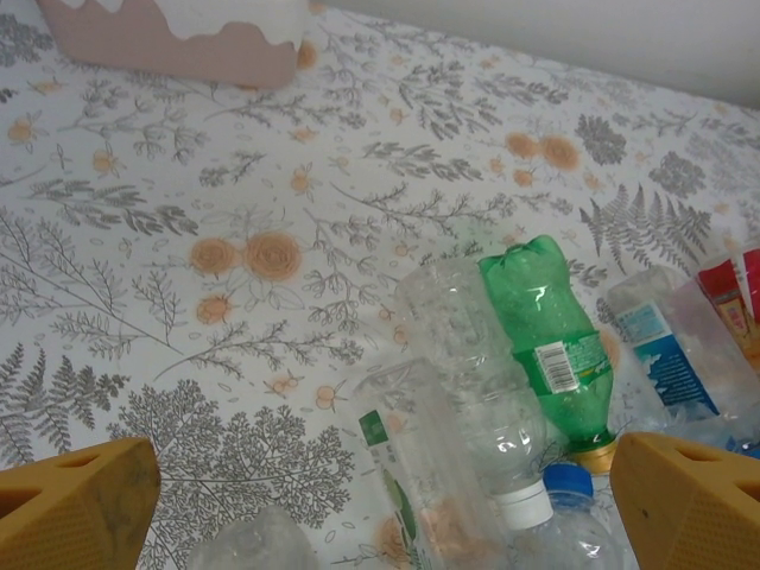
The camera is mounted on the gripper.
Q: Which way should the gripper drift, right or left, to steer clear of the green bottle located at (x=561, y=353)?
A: left
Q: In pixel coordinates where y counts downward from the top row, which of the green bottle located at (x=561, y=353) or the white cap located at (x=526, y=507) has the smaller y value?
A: the green bottle
